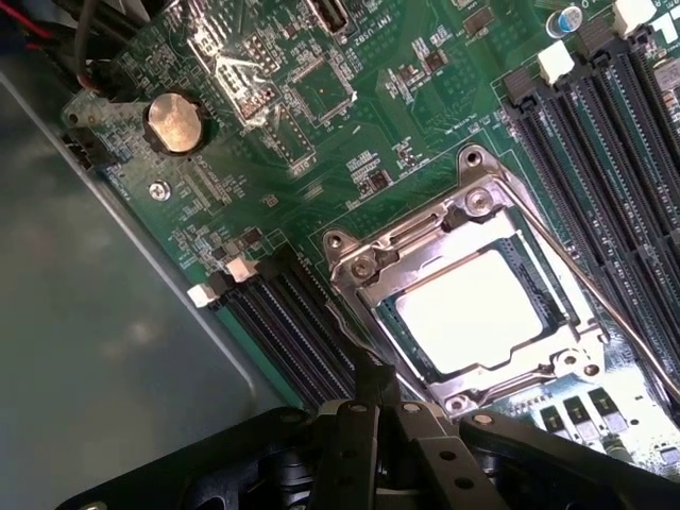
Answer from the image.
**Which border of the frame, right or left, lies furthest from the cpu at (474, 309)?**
left

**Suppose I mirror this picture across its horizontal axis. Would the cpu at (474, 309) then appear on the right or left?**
right

